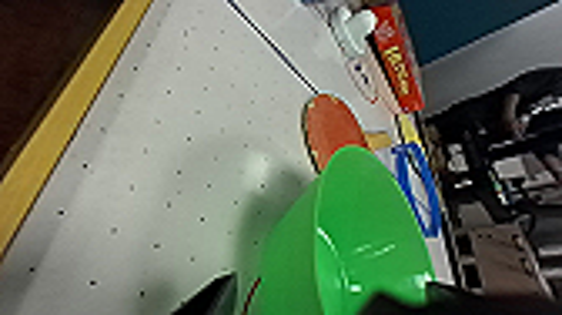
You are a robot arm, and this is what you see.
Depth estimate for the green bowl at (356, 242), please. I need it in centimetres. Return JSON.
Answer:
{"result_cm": 30}
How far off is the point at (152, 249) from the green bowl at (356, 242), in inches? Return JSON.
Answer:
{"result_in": 8}
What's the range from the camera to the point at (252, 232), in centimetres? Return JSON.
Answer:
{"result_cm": 23}
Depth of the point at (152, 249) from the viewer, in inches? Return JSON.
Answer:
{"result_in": 7}
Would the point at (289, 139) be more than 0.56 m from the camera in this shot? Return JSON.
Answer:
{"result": false}
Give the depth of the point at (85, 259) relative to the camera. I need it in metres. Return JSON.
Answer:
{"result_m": 0.14}
